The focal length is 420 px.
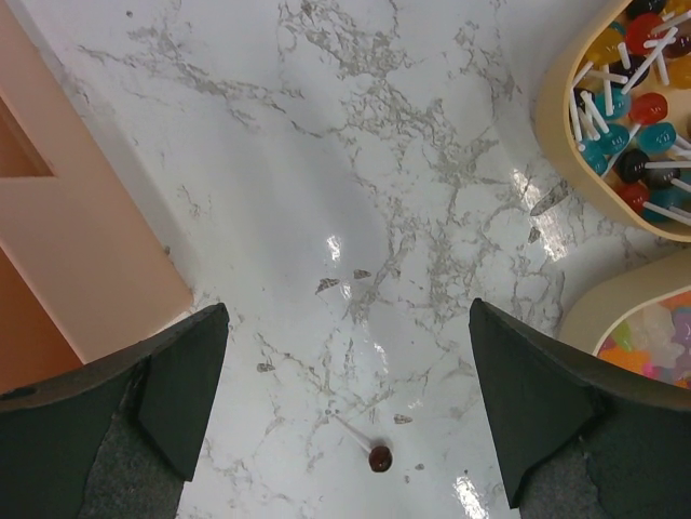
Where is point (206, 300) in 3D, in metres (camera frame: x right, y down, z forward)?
(-0.083, 0.022, 0.241)

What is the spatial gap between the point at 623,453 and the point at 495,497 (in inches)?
8.86

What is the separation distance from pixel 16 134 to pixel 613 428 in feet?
0.904

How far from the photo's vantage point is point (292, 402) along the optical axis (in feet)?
0.823

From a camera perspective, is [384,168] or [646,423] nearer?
[646,423]

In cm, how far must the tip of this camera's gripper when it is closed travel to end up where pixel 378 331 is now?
9.2

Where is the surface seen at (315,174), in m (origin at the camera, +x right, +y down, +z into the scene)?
(-0.019, -0.045, 0.221)

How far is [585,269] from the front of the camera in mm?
221

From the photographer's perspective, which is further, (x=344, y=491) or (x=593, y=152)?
(x=344, y=491)

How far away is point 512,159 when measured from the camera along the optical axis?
212 millimetres

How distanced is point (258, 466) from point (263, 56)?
0.775ft

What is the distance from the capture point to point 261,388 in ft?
0.821

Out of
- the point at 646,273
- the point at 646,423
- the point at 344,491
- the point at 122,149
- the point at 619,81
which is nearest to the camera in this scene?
the point at 646,423

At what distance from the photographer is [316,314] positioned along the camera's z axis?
0.238 meters

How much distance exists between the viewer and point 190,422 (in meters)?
0.115

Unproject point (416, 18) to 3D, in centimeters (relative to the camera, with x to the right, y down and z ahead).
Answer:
(3.1, -11.6, 20.2)

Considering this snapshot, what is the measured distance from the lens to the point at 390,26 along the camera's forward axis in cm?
20.4

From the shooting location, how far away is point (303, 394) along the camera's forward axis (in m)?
0.249

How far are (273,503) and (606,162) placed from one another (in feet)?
0.887

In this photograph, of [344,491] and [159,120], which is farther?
[344,491]

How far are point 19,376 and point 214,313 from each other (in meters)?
0.126

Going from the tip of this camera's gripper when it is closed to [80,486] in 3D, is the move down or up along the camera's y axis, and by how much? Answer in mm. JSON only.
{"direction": "down", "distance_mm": 19}

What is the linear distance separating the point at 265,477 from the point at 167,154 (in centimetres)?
20.1

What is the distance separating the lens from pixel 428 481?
256mm

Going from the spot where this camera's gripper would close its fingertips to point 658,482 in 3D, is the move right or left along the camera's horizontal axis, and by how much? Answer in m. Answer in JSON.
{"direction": "right", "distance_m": 0.045}

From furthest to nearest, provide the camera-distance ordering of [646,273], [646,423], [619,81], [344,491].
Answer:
1. [344,491]
2. [646,273]
3. [619,81]
4. [646,423]

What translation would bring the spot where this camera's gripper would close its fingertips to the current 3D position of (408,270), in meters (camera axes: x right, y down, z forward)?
(0.032, -0.013, 0.079)
